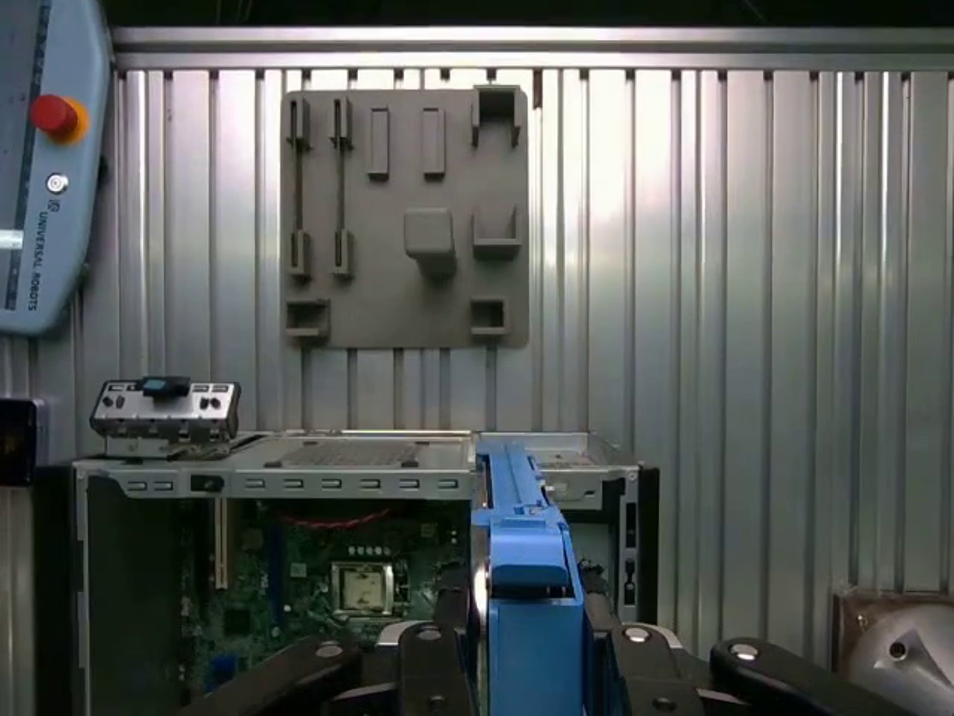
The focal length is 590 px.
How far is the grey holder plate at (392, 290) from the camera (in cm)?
49.7
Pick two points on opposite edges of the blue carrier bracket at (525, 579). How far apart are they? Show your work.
Actual span ~ 2.1 cm
Opposite edges: (490, 583), (576, 575)
Span in pixels = sqrt((576 - 490)**2 + (583 - 575)**2) = 86 px
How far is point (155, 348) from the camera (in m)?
0.507
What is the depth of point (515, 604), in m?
0.132
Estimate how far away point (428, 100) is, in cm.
49.5
